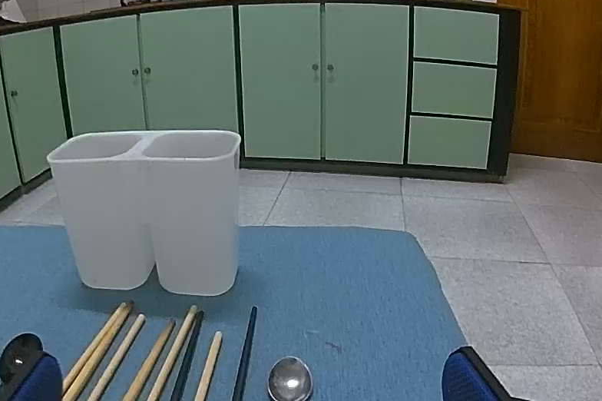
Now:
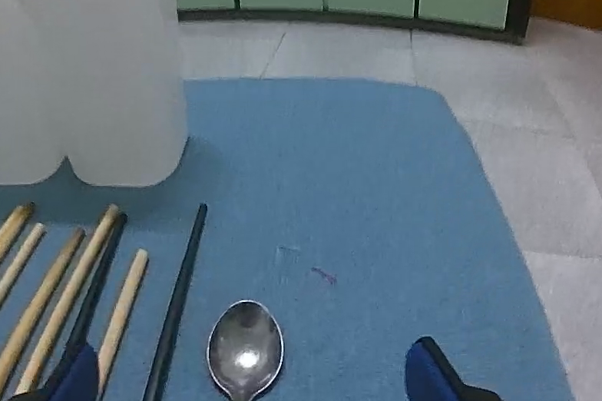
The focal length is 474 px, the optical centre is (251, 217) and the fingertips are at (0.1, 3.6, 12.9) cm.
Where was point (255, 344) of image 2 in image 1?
[296, 376]
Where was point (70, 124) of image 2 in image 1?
[162, 251]
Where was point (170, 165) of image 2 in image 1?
[229, 283]
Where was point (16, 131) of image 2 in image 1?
[123, 252]
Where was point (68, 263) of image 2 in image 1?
[167, 339]
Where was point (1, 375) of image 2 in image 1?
out of view
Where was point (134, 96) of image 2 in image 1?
[214, 235]
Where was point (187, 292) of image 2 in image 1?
[250, 356]
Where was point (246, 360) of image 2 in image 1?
[291, 383]
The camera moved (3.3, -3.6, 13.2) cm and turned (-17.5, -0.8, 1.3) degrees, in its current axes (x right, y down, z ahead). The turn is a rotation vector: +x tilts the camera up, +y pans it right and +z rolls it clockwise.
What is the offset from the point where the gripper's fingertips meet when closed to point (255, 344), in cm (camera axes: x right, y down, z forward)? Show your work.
In image 1: (296, 376)
Lens distortion: too large to triangulate
Depth ≈ 17.5 cm
Right of the camera = (x − centre x) × depth ÷ focal length = (255 − 251) × 17.5 ÷ 474 = 0.1 cm
Down from the camera = (y − centre y) × depth ÷ focal length = (344 − 217) × 17.5 ÷ 474 = 4.7 cm
Offset = (right, down, depth) − fingertips = (0.1, 4.7, 17.5) − (0.1, 3.6, 12.9) = (0.0, 1.1, 4.6) cm
Between the fingers? no
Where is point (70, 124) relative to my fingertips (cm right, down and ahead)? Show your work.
In image 1: (162, 251)
Lens distortion: too large to triangulate
Depth ≈ 23.4 cm
Right of the camera ≈ -9.6 cm
Down from the camera ≈ -5.0 cm
Offset = (right, down, depth) − fingertips = (-9.6, -5.0, 23.4) − (0.1, 3.6, 12.9) = (-9.7, -8.6, 10.5) cm
Between the fingers? no
